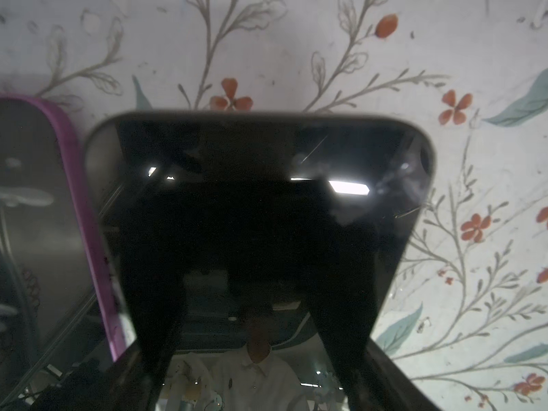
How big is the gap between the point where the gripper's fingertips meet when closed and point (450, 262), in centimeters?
9.4

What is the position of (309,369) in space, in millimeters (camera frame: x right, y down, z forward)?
(10, 44, 67)

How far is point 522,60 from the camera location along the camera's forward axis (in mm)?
90

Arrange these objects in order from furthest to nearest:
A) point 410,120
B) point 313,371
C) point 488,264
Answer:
point 488,264, point 410,120, point 313,371

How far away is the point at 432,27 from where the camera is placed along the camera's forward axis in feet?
0.27

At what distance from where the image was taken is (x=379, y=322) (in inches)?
4.60

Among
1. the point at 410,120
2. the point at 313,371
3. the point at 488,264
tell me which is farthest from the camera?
the point at 488,264

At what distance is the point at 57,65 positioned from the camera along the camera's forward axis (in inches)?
2.84

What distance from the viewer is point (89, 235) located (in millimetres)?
79

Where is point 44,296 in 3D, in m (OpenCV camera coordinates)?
(-0.092, 0.034, 0.084)

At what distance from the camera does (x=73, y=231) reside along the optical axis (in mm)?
78

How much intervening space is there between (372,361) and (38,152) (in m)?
0.12

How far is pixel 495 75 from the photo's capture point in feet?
0.30

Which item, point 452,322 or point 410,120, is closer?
point 410,120

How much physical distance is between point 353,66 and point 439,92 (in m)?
0.03

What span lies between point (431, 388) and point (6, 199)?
8.27 inches

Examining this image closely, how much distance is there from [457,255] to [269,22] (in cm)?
11.9

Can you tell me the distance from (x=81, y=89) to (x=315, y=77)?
3.27 inches

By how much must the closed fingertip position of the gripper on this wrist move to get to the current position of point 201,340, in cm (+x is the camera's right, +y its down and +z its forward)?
(-2.2, 0.5, 0.4)

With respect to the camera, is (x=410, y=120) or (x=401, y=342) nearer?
(x=410, y=120)

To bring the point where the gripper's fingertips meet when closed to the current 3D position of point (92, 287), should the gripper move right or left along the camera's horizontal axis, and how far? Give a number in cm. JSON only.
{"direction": "left", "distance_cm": 6.2}

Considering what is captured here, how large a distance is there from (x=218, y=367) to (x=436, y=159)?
0.13 meters

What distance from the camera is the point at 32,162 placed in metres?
0.07

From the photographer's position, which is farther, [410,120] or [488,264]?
[488,264]

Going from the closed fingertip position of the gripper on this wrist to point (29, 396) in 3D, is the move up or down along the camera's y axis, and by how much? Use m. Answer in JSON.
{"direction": "down", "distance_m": 0.034}

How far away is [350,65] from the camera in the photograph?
84mm

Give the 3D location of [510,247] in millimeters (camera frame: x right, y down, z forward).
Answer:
(104, 17, 112)
